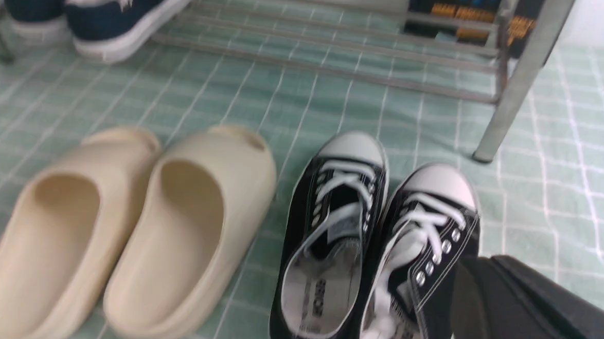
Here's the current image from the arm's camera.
d(the sneakers located at 334,237, the outer sneaker located at 425,222):
0.08 metres
the point at 479,107 distance from viewpoint:
0.61 metres
camera depth of the outer sneaker located at 425,222:
0.41 metres
the point at 75,151 vs the sneakers located at 334,237 nearer:
the sneakers located at 334,237
the point at 80,211 distance from lens:
0.45 metres
the point at 45,216 depth (from camera):
0.43 metres
lens-to-point at 256,132 distance:
0.58 metres
